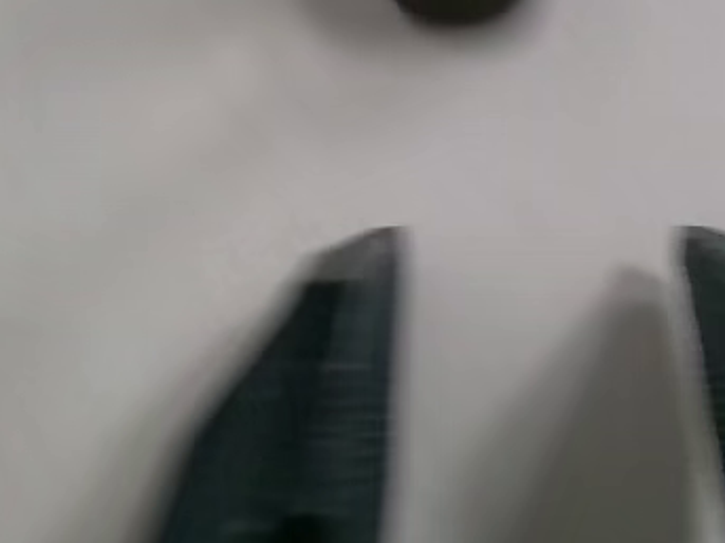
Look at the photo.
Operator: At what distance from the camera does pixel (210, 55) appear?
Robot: The distance between the lens and pixel (210, 55) is 0.118 m.
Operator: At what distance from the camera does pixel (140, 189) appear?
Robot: The distance between the lens and pixel (140, 189) is 0.109 m.
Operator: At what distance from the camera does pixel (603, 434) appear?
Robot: The distance between the lens and pixel (603, 434) is 0.097 m.
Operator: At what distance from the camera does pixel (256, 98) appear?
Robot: The distance between the lens and pixel (256, 98) is 0.116 m.
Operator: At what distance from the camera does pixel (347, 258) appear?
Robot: The distance between the lens and pixel (347, 258) is 0.099 m.
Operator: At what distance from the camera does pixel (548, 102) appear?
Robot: The distance between the lens and pixel (548, 102) is 0.117 m.
